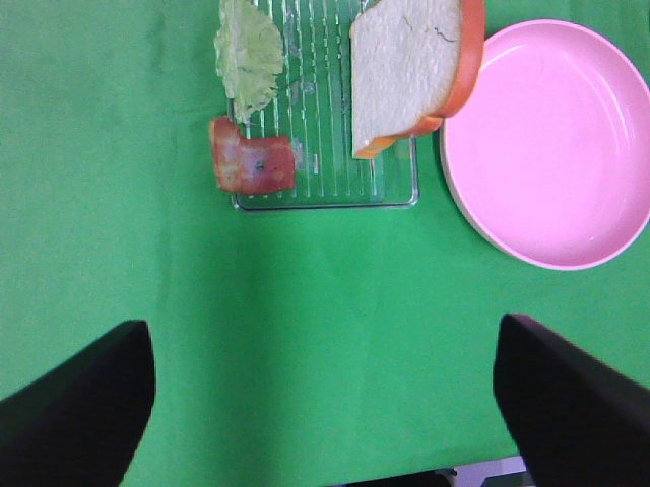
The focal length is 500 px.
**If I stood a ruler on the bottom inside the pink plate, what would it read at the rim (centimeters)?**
2.8

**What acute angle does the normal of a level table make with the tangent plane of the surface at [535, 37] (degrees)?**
35

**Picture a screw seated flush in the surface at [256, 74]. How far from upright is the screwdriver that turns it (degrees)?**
25

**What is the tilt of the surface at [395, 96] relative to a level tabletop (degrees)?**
80

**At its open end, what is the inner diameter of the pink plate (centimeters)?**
19.8

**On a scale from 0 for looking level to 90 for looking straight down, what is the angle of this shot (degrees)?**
75

